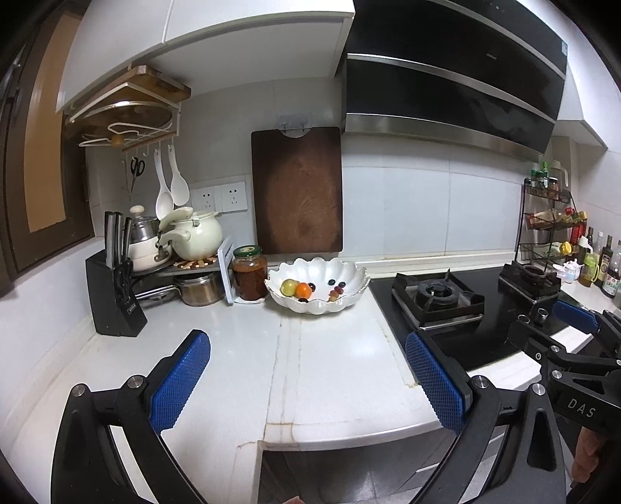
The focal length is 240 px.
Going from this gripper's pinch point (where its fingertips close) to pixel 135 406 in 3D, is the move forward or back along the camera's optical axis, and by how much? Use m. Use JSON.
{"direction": "back", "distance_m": 0.078}

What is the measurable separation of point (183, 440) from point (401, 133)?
86.3 centimetres

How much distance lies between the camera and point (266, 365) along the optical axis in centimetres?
43.6

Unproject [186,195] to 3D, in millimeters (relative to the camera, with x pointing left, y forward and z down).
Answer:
(357, 621, -198)

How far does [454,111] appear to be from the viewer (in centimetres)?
49.8

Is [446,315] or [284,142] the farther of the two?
[284,142]

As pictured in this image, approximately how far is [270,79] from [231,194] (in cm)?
39.8

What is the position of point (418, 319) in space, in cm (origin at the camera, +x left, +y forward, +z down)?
(-25.0, 48.9, 12.7)

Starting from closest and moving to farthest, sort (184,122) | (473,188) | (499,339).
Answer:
(499,339), (184,122), (473,188)

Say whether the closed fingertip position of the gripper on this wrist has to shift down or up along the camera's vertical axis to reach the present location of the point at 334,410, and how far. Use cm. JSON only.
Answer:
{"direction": "down", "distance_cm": 20.1}

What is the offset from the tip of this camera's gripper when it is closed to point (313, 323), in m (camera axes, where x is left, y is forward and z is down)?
(-0.015, 0.432, 0.112)

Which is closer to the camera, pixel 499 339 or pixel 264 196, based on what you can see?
pixel 499 339

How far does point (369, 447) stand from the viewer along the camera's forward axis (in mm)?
288

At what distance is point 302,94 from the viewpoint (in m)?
0.60

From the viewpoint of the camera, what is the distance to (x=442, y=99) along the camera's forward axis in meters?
0.48

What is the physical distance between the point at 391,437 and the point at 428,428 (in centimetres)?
6.6

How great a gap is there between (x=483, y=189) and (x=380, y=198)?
45.2 cm

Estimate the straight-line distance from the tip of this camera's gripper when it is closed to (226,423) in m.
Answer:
0.31

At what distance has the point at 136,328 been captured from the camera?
509mm

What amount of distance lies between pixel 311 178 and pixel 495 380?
699mm

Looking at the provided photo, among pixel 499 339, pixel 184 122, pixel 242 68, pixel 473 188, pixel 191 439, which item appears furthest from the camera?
pixel 473 188

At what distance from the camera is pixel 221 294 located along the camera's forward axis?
691mm

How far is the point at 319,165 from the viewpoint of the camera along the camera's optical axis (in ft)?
2.19

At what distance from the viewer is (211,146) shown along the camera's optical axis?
0.66 metres

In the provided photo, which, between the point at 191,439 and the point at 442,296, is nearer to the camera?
the point at 191,439

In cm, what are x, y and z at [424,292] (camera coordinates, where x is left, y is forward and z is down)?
(-30.0, 56.1, 7.6)

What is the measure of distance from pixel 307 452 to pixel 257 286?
46.5 centimetres
